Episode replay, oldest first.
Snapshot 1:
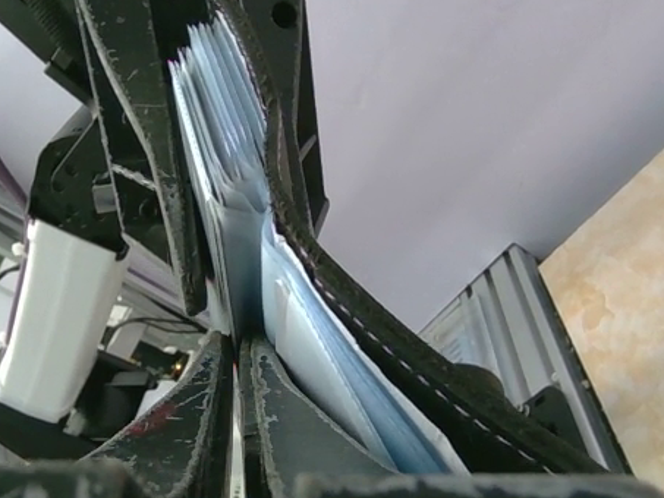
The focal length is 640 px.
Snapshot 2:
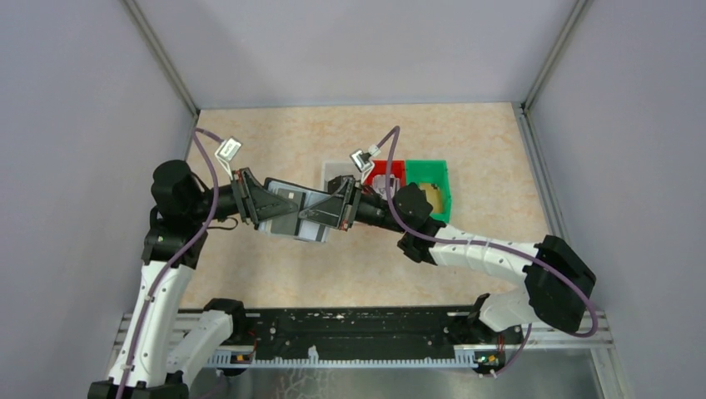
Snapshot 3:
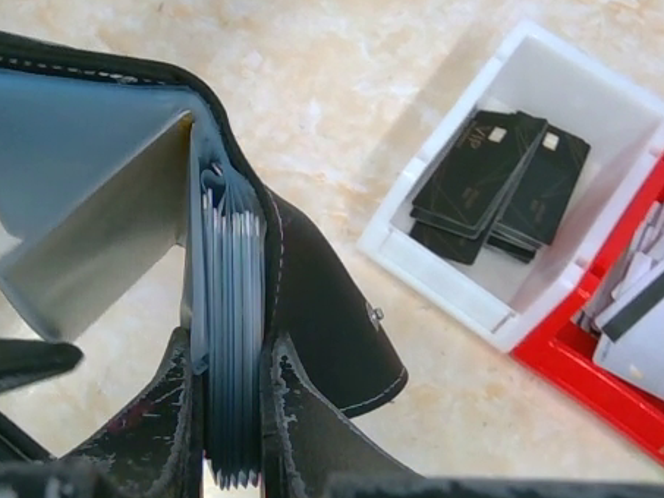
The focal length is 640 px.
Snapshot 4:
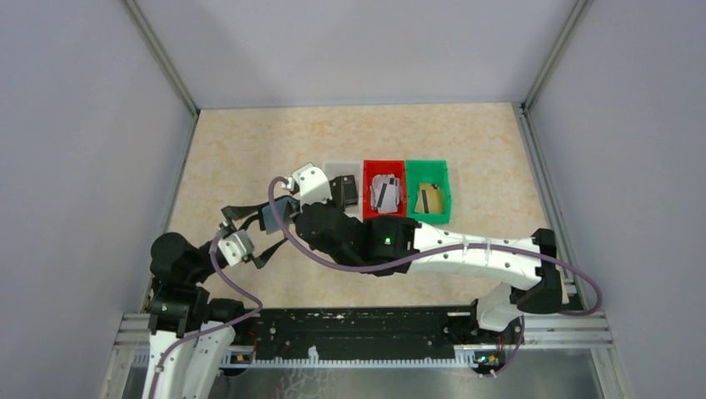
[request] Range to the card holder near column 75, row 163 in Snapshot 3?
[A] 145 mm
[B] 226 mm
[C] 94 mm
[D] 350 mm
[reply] [A] 145 mm
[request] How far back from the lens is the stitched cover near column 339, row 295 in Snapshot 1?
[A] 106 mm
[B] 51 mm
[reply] [A] 106 mm
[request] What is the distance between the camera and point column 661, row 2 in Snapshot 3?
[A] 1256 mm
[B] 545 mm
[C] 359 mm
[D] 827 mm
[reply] [B] 545 mm
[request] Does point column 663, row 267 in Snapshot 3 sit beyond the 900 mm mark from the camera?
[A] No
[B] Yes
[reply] [A] No
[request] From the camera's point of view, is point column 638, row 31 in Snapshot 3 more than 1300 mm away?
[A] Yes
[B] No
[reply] [B] No
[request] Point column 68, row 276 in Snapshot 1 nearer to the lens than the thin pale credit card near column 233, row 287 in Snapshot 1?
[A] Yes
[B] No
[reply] [B] No
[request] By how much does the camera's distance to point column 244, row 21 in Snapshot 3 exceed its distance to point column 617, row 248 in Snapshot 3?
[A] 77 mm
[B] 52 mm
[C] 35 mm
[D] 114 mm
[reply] [D] 114 mm
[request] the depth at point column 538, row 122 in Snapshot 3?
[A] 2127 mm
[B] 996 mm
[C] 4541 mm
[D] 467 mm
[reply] [D] 467 mm
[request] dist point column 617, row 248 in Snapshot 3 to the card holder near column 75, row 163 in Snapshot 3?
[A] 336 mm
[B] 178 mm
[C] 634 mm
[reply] [A] 336 mm
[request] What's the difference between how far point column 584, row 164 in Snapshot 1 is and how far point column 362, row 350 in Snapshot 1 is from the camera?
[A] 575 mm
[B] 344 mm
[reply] [A] 575 mm
